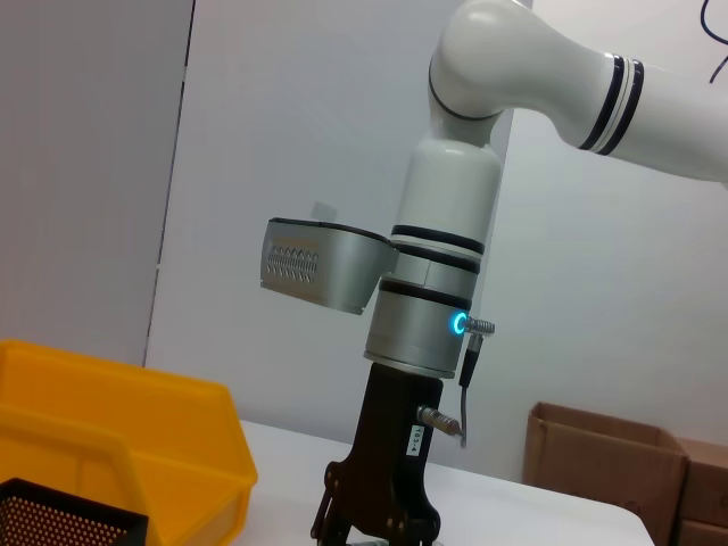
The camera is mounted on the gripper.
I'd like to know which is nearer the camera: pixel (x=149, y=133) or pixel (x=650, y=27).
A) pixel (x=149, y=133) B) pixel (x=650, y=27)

A

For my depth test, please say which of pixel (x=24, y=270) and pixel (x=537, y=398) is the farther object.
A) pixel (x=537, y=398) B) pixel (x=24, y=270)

A

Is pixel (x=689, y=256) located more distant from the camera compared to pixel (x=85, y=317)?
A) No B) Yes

B

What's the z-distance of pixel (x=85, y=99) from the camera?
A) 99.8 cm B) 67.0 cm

B

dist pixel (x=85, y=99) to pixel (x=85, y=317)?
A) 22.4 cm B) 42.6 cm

A

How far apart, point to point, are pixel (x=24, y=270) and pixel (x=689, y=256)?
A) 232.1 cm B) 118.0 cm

A

